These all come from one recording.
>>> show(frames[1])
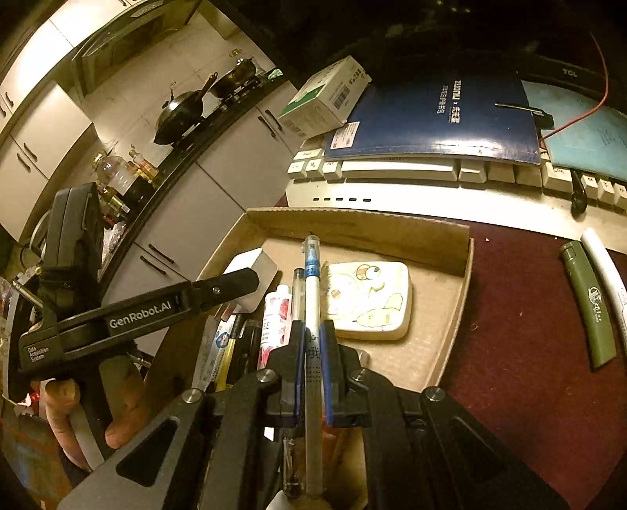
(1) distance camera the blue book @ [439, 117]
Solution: Roughly 5.8 inches from the viewpoint.
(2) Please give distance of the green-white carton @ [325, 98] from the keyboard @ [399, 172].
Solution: 4.0 inches or so.
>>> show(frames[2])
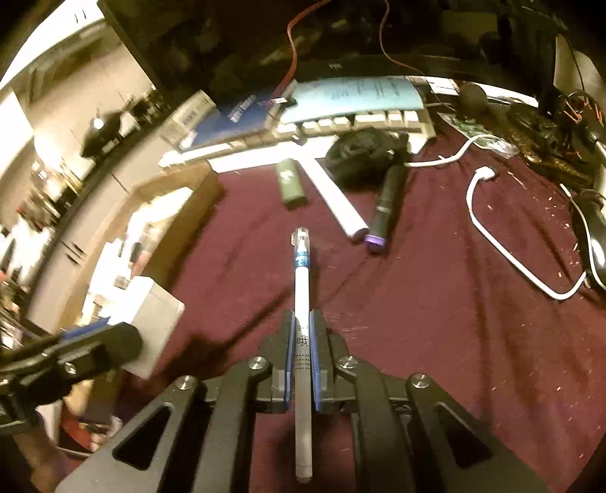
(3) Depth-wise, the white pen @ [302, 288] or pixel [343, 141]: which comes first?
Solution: It's the white pen @ [302, 288].
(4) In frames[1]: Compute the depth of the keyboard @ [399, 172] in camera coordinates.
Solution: It's roughly 6.9 inches from the lens.
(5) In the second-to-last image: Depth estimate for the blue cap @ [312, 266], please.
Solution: That's 5.8 inches.
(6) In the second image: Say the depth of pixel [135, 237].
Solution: I'd say 8.7 inches.
